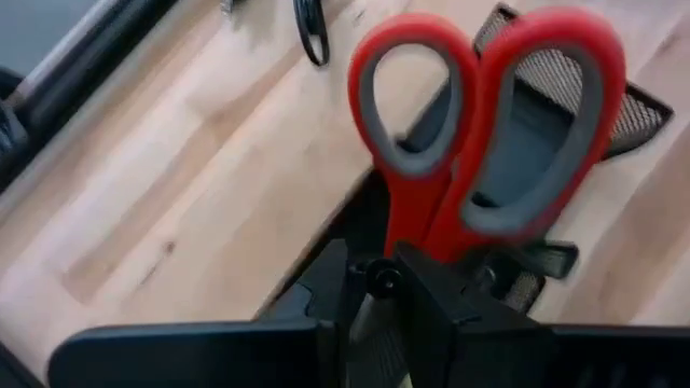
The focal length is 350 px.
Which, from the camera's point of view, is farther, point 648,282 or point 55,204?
point 55,204

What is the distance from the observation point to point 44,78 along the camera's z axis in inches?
8.91

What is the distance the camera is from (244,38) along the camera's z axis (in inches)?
9.61

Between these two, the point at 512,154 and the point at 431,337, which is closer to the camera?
the point at 431,337

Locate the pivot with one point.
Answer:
(380, 279)

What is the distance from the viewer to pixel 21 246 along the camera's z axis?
9.25 inches

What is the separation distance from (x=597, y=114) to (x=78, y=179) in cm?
29.4

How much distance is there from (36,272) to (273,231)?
163 millimetres

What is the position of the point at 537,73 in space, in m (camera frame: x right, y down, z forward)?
(0.114, -0.074, 0.208)

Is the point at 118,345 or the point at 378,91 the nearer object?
the point at 118,345

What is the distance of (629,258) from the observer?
217 millimetres

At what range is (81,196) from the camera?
0.237 m

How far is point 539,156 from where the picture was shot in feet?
0.738

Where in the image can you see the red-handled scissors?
[485,120]

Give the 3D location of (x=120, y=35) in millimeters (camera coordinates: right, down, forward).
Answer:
(-154, -110, 234)

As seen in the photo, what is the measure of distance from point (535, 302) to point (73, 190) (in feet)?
1.024

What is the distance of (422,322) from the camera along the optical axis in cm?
7.4

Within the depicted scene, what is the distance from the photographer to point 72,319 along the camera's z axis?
22.7 centimetres

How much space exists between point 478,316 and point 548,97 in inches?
8.19
